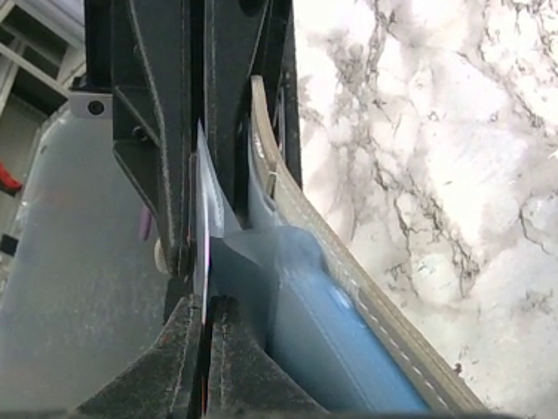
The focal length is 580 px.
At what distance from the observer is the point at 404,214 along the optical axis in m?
0.378

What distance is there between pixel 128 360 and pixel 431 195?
30.1cm

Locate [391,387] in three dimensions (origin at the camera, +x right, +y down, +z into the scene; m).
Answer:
(0.019, 0.030, 0.099)

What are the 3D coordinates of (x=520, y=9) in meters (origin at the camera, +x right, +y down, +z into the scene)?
(0.158, -0.131, 0.397)

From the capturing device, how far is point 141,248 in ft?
1.930

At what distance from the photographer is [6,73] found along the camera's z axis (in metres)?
2.665

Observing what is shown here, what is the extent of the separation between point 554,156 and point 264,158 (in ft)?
0.748

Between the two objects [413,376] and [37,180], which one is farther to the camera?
[37,180]

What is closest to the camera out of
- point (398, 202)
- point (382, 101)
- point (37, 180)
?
point (398, 202)

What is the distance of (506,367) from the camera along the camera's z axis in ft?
0.941

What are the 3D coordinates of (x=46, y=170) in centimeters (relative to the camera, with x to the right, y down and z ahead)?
(-38.2, -6.5, 93.4)

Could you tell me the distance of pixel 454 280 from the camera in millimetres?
330

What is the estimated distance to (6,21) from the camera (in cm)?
270.4

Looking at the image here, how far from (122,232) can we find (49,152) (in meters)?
0.410

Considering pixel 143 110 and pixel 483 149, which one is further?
pixel 483 149

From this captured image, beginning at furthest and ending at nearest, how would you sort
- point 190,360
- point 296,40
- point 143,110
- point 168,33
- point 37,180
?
1. point 37,180
2. point 296,40
3. point 143,110
4. point 168,33
5. point 190,360

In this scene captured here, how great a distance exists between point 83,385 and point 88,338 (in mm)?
55

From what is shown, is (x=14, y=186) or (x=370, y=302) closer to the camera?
(x=370, y=302)

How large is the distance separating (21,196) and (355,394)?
965mm

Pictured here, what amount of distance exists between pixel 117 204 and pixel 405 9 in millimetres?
384

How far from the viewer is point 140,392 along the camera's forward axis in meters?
0.084

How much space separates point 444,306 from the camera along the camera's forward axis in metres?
0.327

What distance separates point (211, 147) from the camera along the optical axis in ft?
0.540
